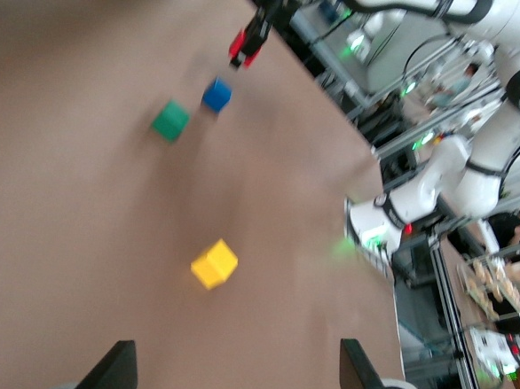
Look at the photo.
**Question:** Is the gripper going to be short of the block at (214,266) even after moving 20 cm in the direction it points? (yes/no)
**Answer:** Yes

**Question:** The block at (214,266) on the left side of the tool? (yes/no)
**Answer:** Yes

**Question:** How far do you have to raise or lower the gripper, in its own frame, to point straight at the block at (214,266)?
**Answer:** Down: 5.4 cm

